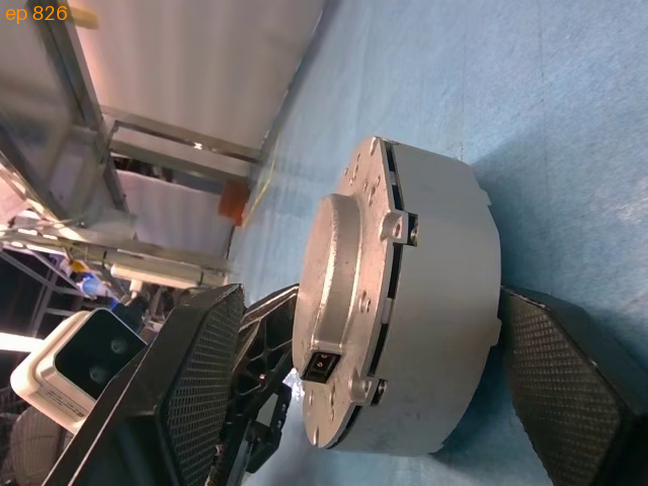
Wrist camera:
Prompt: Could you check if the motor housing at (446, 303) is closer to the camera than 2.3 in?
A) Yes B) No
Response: B

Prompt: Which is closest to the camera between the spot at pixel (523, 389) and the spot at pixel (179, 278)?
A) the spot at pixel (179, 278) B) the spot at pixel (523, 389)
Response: B

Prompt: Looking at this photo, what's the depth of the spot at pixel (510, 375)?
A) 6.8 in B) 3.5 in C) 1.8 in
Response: B

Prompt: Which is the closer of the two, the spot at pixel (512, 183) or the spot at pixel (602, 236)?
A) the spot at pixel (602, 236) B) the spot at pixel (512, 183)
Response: A

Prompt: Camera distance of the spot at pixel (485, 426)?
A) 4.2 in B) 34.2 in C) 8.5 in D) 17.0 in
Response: A

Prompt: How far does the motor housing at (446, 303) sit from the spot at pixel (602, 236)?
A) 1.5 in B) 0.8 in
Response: A

